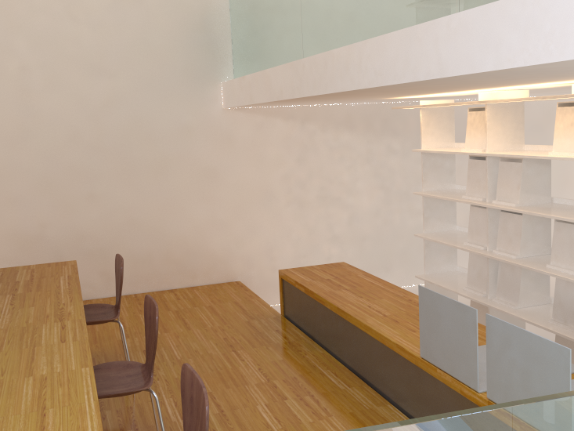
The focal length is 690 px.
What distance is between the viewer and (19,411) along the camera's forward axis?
208 cm

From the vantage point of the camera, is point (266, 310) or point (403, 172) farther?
point (403, 172)

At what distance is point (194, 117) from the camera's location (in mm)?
6045

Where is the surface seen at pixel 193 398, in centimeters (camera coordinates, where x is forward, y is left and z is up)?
(206, 28, -54)

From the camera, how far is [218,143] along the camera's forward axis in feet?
20.1

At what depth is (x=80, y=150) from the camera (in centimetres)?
579

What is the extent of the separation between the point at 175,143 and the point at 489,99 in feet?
9.10

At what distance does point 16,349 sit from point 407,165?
15.5 ft

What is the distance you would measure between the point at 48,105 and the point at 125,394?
357 cm

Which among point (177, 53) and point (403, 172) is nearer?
point (177, 53)

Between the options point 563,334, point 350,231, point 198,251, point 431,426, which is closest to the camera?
point 431,426

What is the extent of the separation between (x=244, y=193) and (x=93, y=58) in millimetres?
1695

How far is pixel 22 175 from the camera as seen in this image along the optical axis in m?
5.68

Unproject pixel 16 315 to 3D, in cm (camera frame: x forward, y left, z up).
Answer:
(319, 121, -45)

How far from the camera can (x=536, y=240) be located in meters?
4.31

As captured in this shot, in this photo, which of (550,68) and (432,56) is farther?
(432,56)

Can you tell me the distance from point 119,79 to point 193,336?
2.35 m

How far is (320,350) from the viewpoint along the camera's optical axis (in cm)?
429

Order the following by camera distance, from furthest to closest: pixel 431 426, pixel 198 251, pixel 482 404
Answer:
pixel 198 251, pixel 482 404, pixel 431 426

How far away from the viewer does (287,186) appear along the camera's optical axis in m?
6.38

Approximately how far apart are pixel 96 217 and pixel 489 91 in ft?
10.9

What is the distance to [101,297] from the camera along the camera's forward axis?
19.6ft

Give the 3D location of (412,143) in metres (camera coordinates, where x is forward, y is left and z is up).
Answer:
(6.72, -1.22, 0.70)
